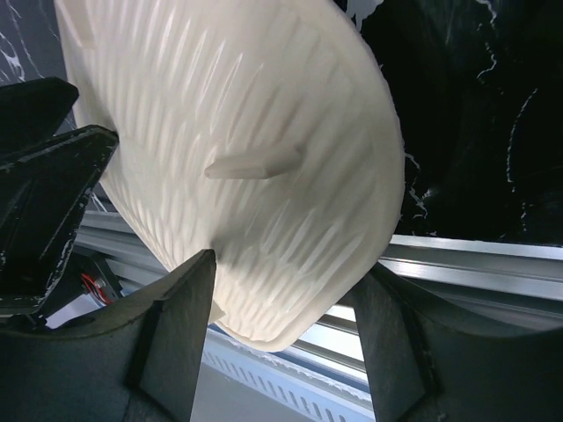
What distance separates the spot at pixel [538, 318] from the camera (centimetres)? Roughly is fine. 11 centimetres.
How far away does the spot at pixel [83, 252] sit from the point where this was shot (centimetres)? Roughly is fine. 39 centimetres.
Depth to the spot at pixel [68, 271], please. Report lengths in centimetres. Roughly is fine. 41 centimetres.
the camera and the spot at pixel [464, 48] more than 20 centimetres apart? No.
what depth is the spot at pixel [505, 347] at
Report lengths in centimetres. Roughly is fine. 5 centimetres.
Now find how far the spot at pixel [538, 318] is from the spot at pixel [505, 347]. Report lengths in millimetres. 90 millimetres.
